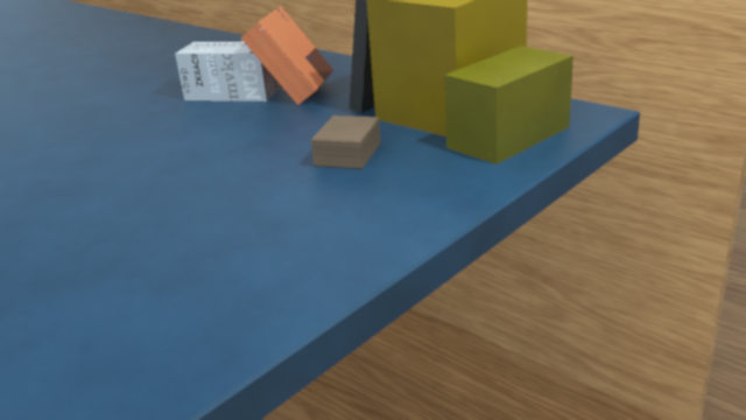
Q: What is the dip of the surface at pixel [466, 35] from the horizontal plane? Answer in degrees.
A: 90
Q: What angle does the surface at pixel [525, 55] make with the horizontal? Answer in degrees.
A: 0
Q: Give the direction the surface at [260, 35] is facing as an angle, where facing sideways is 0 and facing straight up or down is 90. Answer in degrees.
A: 1
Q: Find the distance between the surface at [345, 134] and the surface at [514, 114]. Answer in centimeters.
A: 13
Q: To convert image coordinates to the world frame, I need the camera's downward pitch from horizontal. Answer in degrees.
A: 28
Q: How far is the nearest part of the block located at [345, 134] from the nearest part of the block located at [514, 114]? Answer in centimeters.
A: 6
